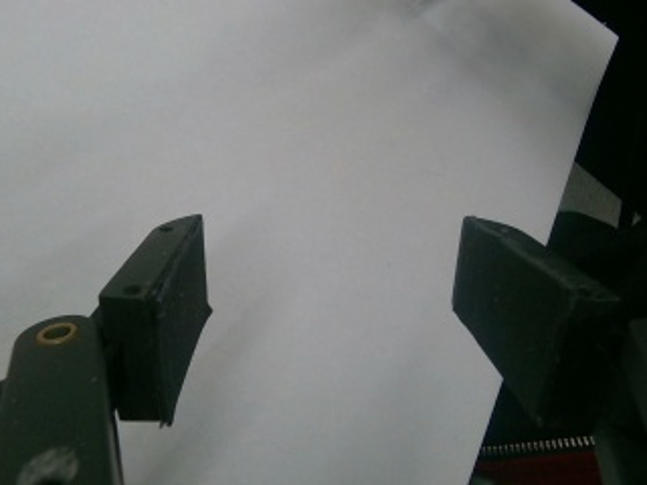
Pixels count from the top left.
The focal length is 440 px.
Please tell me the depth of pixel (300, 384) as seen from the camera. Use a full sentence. The distance between the lens and pixel (300, 384) is 16.0 centimeters.
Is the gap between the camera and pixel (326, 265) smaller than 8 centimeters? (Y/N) N.
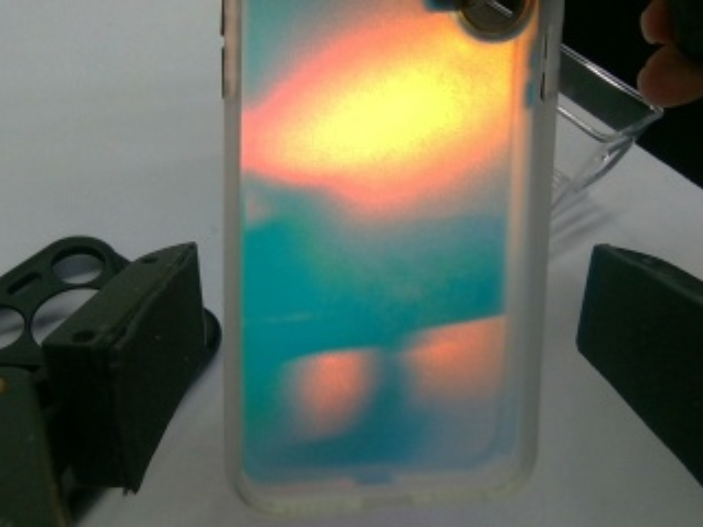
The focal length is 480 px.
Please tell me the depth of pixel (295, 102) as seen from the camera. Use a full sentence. The distance between the lens and pixel (295, 102) is 9.2 centimeters.
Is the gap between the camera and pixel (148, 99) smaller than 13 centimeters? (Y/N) N.
